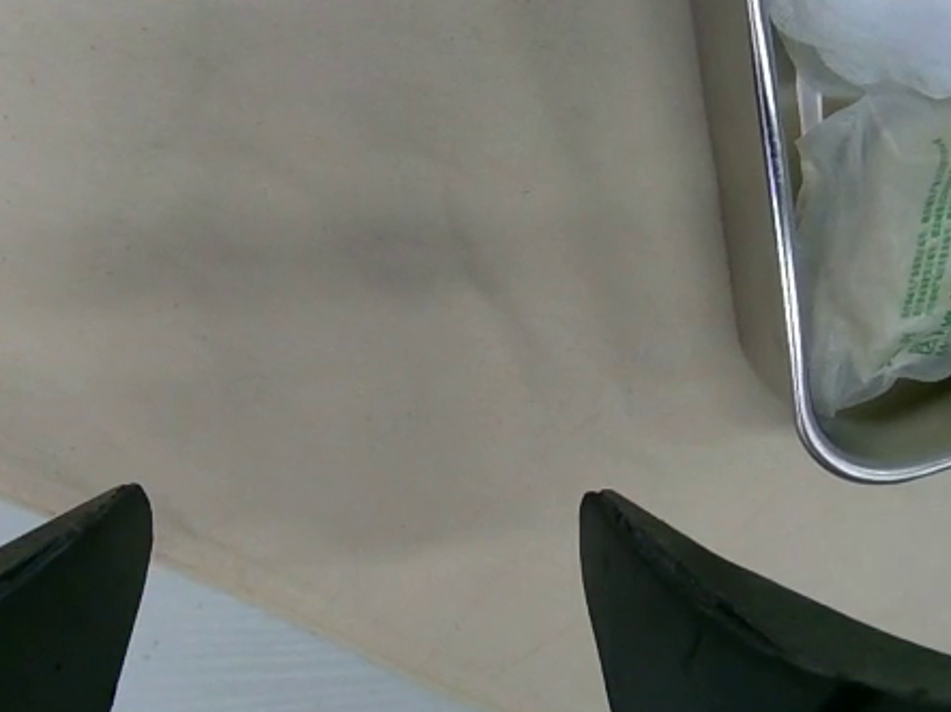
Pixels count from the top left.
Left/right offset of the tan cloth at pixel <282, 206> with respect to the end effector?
Left 2.6 cm.
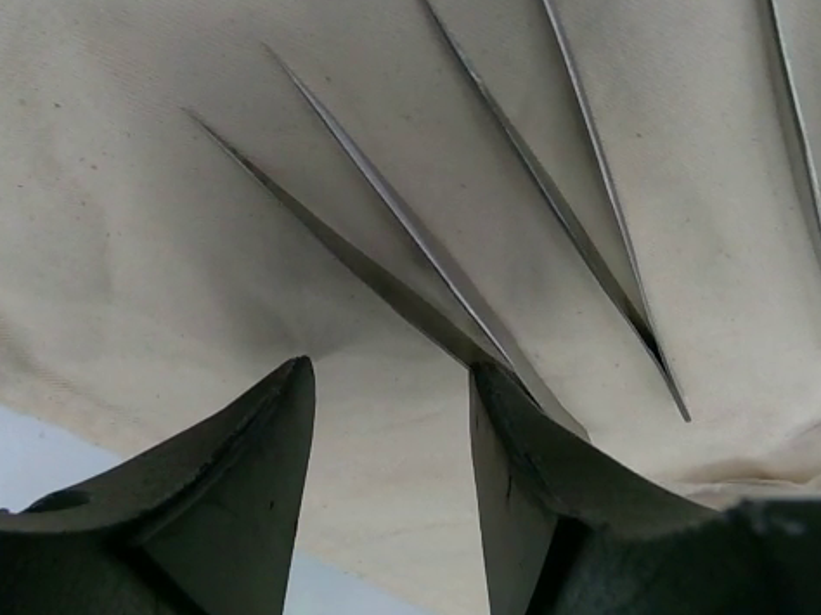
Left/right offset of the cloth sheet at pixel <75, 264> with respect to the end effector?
Left 6.2 cm.
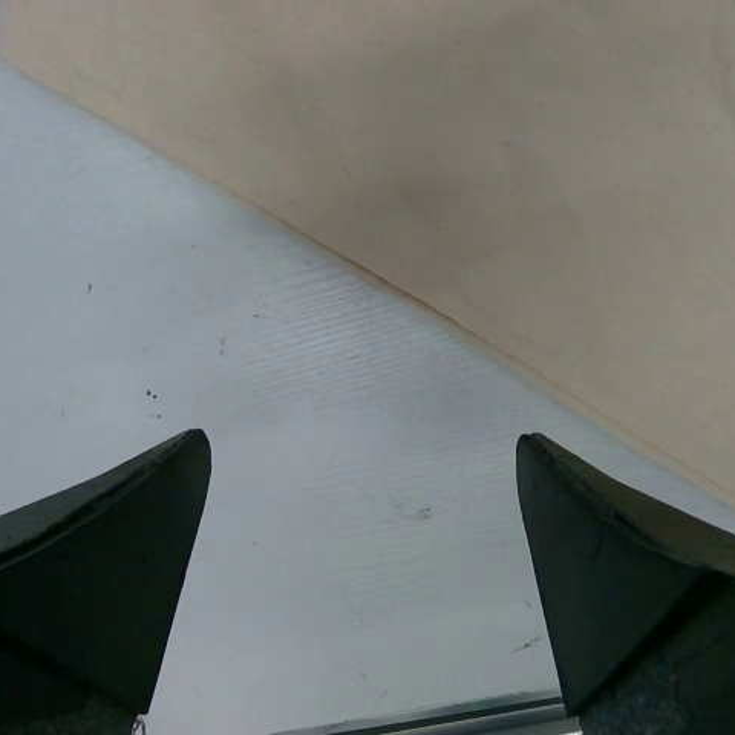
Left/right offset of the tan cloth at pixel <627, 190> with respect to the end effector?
Right 9.2 cm.
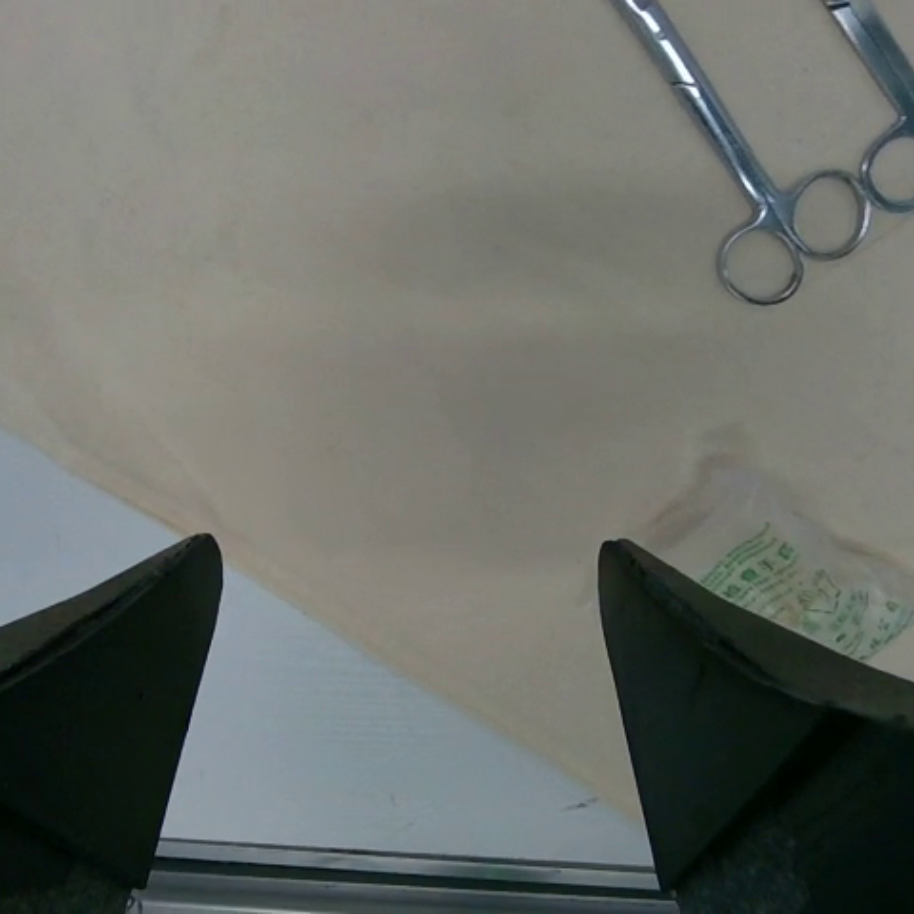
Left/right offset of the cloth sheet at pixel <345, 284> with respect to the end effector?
Left 3.1 cm.
